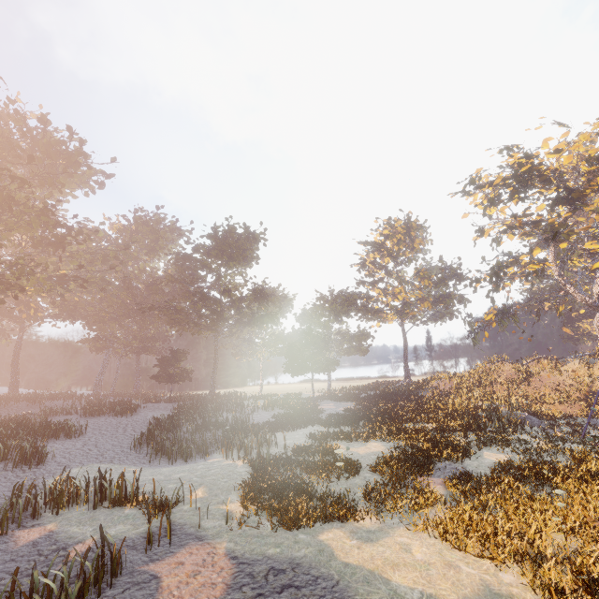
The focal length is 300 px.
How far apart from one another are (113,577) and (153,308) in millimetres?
37698

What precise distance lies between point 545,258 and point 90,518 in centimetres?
3974

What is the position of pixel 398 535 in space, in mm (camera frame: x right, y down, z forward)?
(2890, 6917, 8766)

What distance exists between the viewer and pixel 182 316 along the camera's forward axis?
147 feet

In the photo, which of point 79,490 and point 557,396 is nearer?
point 79,490

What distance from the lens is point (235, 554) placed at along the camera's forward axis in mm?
8172

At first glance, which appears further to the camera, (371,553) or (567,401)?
(567,401)

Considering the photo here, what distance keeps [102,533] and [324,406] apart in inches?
1090

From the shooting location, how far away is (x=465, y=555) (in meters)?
7.73

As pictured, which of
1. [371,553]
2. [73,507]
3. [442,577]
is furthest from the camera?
[73,507]

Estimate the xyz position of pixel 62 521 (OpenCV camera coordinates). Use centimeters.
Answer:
(-825, 773, 1041)

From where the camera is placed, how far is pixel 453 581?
6840 millimetres

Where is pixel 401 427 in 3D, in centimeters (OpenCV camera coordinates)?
(742, 933, 2188)

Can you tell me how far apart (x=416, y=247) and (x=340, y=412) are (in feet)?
128

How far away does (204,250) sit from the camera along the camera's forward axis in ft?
140

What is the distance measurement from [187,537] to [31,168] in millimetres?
44693

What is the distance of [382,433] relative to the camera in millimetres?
19750

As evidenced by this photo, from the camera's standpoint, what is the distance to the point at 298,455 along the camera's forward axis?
1622 centimetres

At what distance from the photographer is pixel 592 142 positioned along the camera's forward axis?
43.4 m

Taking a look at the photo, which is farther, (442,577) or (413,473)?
(413,473)

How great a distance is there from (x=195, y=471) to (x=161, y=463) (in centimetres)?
488

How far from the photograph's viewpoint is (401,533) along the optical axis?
29.2 ft

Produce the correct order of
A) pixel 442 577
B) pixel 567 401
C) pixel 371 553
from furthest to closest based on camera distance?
1. pixel 567 401
2. pixel 371 553
3. pixel 442 577
